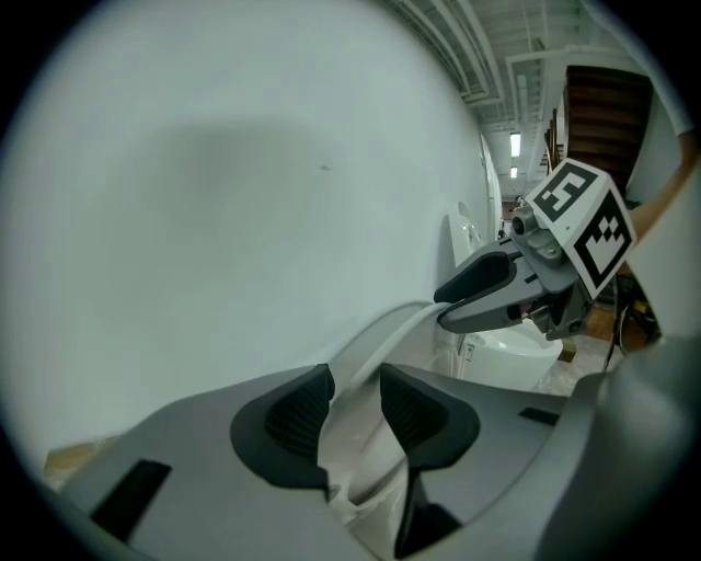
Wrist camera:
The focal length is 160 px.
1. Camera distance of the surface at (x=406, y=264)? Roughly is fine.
58 centimeters
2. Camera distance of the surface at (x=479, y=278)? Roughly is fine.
17 centimeters
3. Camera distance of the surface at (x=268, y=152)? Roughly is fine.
24 centimeters
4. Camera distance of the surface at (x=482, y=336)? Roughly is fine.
62 centimeters
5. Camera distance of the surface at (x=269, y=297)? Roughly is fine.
29 centimeters
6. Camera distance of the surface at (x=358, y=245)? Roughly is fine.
41 centimeters
